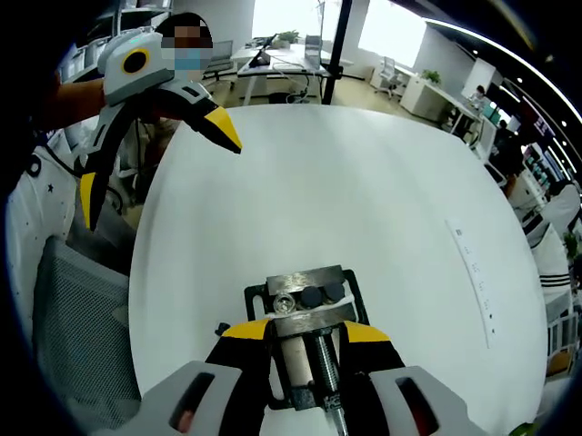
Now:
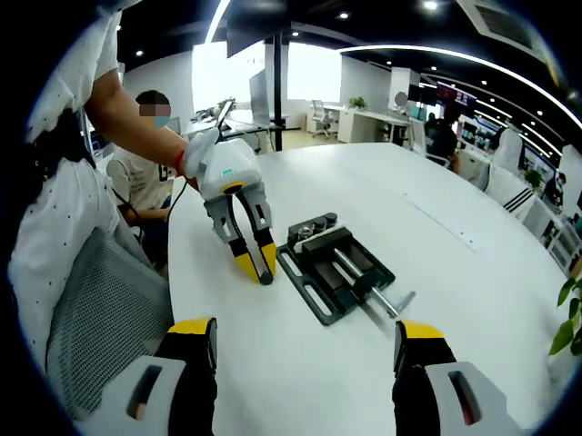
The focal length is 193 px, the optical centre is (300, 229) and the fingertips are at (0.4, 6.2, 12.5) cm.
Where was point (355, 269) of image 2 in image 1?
[328, 379]
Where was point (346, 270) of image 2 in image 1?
[318, 370]
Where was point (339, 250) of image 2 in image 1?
[322, 338]
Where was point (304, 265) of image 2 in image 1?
[269, 340]
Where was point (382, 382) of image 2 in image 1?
out of view
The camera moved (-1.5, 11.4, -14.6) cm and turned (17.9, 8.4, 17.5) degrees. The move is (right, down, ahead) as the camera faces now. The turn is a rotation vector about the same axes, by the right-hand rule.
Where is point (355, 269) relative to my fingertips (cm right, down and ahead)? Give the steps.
In image 1: (328, 379)
Lens distortion: too large to triangulate
Depth by eye ~ 24.4 cm
Right of the camera ~ 7.2 cm
Down from the camera ~ 5.3 cm
From the fingertips = (right, down, depth) - fingertips = (7.2, 5.3, 24.4) - (0.4, 6.2, 12.5) = (6.8, -0.9, 11.9) cm
Between the fingers? no
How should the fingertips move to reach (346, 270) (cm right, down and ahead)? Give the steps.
In image 1: (318, 370)
Lens distortion: too large to triangulate
Depth by eye ~ 25.4 cm
Right of the camera ~ 6.4 cm
Down from the camera ~ 5.6 cm
From the fingertips = (right, down, depth) - fingertips = (6.4, 5.6, 25.4) - (0.4, 6.2, 12.5) = (6.0, -0.6, 12.9) cm
Between the fingers? no
